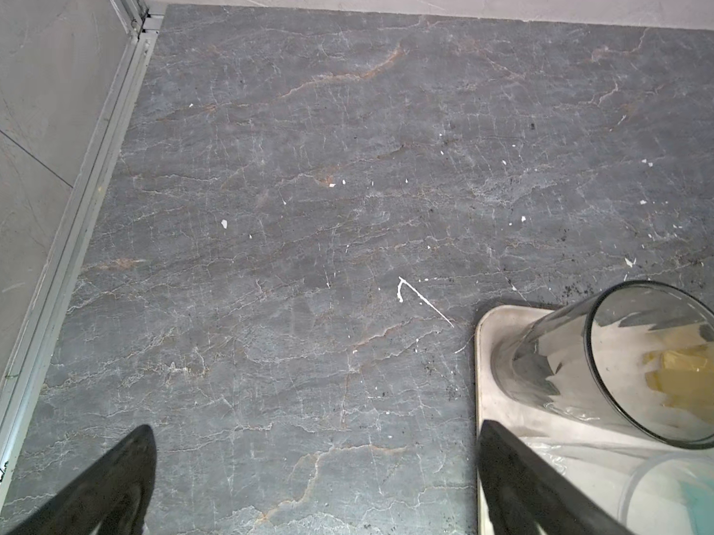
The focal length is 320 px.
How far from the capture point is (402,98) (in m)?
0.422

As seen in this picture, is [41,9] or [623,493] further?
[41,9]

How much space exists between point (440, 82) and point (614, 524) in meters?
0.460

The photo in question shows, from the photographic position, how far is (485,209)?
38.4 centimetres

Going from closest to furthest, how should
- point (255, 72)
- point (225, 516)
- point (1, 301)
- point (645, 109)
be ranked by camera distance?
point (225, 516)
point (1, 301)
point (255, 72)
point (645, 109)

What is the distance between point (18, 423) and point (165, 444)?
0.150 m

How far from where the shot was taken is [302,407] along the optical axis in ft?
0.993

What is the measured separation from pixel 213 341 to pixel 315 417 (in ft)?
0.400

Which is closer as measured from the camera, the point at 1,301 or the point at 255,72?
the point at 1,301

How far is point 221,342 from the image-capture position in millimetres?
312

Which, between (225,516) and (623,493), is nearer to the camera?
(623,493)

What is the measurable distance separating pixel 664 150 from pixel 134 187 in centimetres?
62.9

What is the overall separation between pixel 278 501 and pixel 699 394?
11.78 inches

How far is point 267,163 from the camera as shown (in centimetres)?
37.7

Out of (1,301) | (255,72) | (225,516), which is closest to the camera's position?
(225,516)

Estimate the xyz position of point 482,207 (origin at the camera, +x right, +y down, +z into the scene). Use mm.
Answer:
(137, -63, 384)

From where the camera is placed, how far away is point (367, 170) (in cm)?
38.6

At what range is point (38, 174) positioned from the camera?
1.115ft

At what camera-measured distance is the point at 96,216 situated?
1.110 ft

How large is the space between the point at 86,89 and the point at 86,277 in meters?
0.264

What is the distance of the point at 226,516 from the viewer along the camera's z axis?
271 millimetres

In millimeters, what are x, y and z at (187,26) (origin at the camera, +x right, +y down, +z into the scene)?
(-244, -324, 433)

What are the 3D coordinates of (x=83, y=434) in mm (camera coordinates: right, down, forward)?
(-256, 146, 276)
